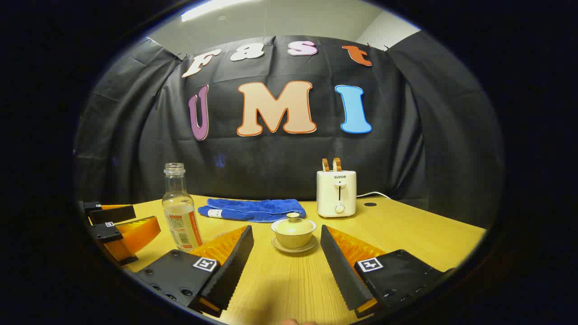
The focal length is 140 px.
Q: Which is closer: the white toaster, the bottle? Reply in plain English.
A: The bottle is closer to the camera.
Q: hey which is further back, the glossy tan ceramic cup or the blue cloth
Reply in plain English.
A: The blue cloth is more distant.
Q: Width of the white toaster please. Reply in plain English.
A: Looks like 12.6cm.
